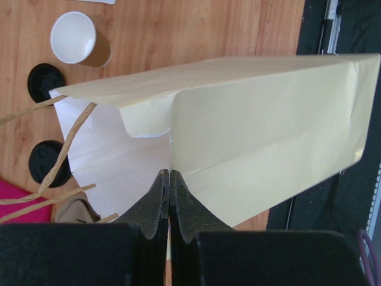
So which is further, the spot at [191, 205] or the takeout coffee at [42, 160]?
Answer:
the takeout coffee at [42, 160]
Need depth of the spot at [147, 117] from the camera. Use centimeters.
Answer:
about 13.9cm
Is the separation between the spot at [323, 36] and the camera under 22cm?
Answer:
no
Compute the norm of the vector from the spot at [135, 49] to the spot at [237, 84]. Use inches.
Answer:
about 15.5in
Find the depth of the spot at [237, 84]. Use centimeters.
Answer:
about 17.1cm
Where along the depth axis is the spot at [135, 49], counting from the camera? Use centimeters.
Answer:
about 50.8cm
